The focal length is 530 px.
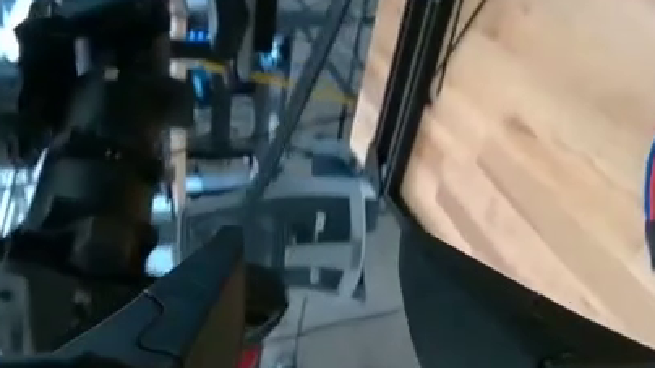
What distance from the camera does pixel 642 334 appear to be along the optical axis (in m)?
0.420

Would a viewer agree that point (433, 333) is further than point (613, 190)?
No

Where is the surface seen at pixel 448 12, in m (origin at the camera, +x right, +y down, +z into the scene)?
(0.138, -0.199, 0.609)

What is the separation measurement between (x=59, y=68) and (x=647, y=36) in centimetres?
40.0

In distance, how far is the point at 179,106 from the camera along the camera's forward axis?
307 mm

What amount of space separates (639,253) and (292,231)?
1.504 meters

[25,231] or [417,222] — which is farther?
[417,222]

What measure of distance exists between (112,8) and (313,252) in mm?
1659

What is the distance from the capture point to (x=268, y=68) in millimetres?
1069

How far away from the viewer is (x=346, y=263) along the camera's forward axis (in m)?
1.923

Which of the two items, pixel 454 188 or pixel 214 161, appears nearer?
pixel 454 188

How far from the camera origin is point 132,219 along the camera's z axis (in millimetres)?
230

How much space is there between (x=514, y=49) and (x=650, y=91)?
0.499ft

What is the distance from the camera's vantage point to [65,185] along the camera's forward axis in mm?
225

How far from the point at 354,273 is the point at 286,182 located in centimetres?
43.1

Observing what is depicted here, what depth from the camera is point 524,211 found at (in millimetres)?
532

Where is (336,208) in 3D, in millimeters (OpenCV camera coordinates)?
(26, 83, 1849)

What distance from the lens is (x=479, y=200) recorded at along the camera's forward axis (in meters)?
0.597

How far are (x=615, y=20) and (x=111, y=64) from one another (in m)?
0.371

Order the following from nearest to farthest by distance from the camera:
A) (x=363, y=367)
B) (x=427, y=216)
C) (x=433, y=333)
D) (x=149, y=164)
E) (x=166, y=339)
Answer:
1. (x=166, y=339)
2. (x=433, y=333)
3. (x=149, y=164)
4. (x=427, y=216)
5. (x=363, y=367)

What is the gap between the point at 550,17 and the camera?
1.552ft

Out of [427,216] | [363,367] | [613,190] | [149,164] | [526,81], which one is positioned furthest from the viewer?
[363,367]

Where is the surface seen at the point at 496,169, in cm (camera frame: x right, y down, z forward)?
(17.5, -1.6, 56.3)
